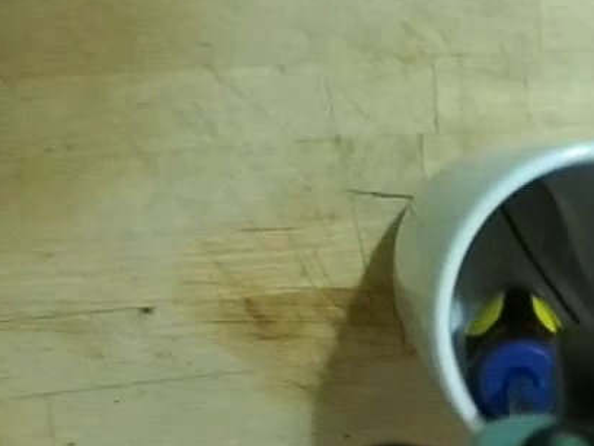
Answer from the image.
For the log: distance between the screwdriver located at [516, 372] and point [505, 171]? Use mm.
approx. 48 millimetres
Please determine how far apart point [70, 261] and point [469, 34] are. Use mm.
approx. 139 millimetres
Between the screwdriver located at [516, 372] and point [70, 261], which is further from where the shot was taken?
point [70, 261]
